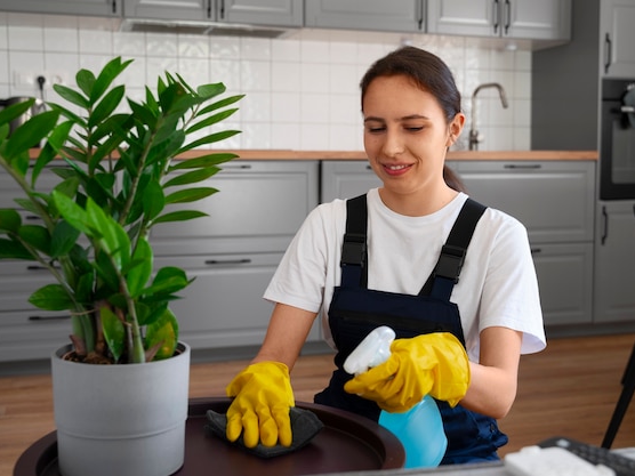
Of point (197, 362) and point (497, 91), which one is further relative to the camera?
point (497, 91)

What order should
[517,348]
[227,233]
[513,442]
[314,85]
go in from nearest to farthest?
[517,348] → [513,442] → [227,233] → [314,85]

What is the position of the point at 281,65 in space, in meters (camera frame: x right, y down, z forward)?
(-0.18, -0.87, 4.23)

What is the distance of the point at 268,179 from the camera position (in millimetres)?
3605

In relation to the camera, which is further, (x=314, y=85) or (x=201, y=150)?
(x=314, y=85)

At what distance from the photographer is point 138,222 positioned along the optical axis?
2.83ft

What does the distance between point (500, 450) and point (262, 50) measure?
2430mm

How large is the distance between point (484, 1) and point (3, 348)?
9.02ft

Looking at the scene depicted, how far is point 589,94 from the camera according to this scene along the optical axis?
13.8 ft

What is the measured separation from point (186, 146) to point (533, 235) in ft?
10.9

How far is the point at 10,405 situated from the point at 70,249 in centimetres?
247

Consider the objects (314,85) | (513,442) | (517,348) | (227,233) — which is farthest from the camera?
(314,85)

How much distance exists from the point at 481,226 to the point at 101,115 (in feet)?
2.43

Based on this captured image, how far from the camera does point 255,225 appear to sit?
3610mm

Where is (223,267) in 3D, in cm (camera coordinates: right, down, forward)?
(-40, 13, 359)

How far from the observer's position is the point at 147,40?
4.00m

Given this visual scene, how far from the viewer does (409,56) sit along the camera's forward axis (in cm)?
139

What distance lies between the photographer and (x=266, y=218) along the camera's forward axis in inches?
143

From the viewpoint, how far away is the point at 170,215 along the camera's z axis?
0.84 meters

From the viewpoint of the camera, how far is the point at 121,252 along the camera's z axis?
707 millimetres

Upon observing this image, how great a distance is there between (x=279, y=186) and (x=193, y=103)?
9.32 ft

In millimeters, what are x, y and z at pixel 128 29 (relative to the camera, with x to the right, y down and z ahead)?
(-888, -982, 3926)
